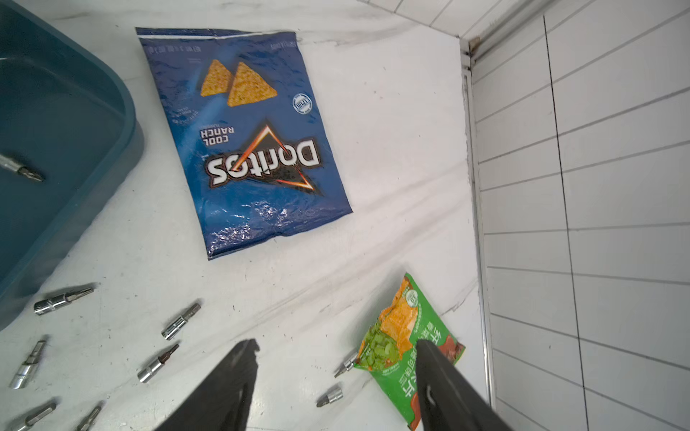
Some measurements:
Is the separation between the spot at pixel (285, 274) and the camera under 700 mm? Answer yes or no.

yes

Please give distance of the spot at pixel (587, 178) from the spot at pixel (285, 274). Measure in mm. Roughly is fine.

roughly 460 mm

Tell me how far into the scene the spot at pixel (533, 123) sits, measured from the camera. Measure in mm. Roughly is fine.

roughly 429 mm

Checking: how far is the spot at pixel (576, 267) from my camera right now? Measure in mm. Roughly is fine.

roughly 366 mm

